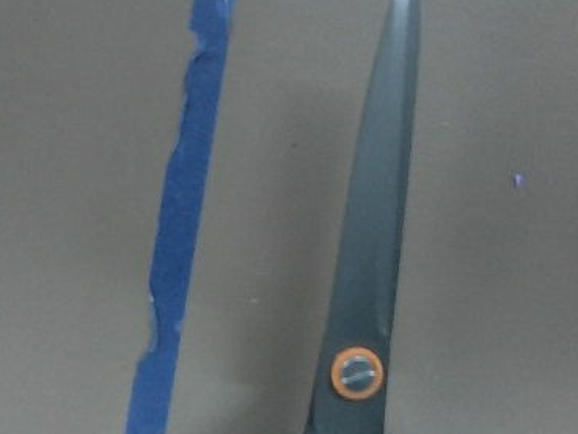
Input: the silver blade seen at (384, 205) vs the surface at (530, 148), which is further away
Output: The surface at (530, 148) sits farther back.
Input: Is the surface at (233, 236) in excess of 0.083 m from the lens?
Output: Yes
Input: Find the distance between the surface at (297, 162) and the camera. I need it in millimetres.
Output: Somewhere near 179 mm.
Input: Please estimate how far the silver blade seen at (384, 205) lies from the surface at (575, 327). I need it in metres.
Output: About 0.076 m apart.
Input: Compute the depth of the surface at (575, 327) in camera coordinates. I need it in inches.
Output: 7.3 in, roughly.
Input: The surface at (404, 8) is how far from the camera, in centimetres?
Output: The camera is 16.1 cm from the surface at (404, 8).
